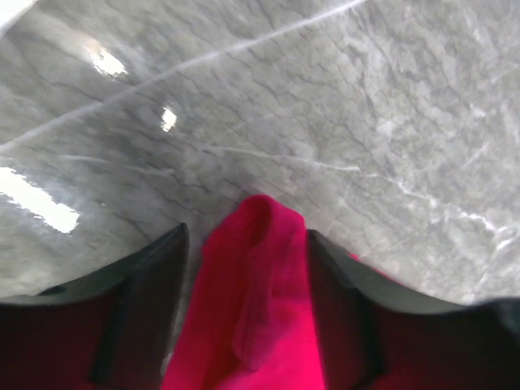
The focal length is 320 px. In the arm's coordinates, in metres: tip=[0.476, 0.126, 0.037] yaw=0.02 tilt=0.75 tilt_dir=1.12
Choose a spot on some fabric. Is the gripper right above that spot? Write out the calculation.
Fabric: pixel (248, 337)
Where the gripper would land: (245, 233)
Gap right in the picture ≈ -0.004 m
Gap up in the picture ≈ -0.046 m
Picture right, in the arm's axes = (cos(yaw), sin(yaw)) = (cos(0.02), sin(0.02)) = (1.000, 0.020)
Picture up, in the arm's axes = (-sin(yaw), cos(yaw)) = (-0.020, 1.000)
Move = gap right · picture right + gap up · picture up = -0.004 · (1.000, 0.020) + (-0.046) · (-0.020, 1.000) = (-0.003, -0.046) m
New position = tip + move = (0.476, 0.126) + (-0.003, -0.046) = (0.473, 0.080) m
Distance to move = √((-0.003)² + (-0.046)²) = 0.046 m
Lined up (within 0.02 m)? 0.046 ≥ 0.02, so no
